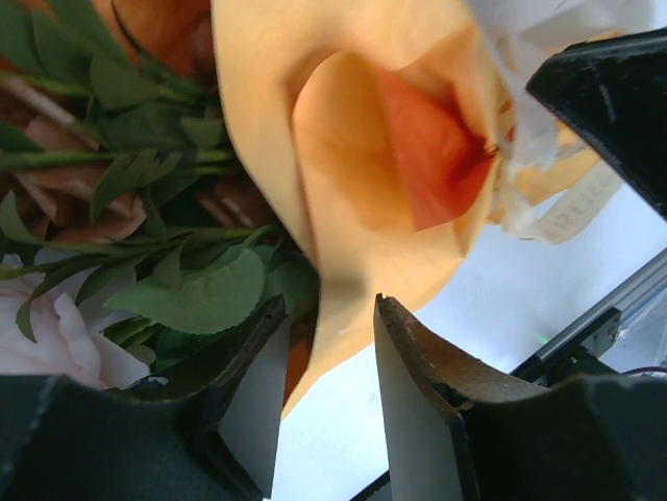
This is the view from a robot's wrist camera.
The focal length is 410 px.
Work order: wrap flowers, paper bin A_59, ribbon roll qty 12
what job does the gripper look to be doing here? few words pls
handling or wrapping a bouquet
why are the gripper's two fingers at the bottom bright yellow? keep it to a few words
they're black, not yellow
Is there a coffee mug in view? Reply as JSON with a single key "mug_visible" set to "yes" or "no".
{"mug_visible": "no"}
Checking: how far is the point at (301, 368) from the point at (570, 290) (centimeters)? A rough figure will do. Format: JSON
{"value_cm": 39}
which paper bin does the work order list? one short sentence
The work order lists paper bin A_59.
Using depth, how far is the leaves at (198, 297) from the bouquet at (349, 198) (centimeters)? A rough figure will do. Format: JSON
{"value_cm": 6}
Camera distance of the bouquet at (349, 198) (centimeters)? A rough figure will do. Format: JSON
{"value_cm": 15}
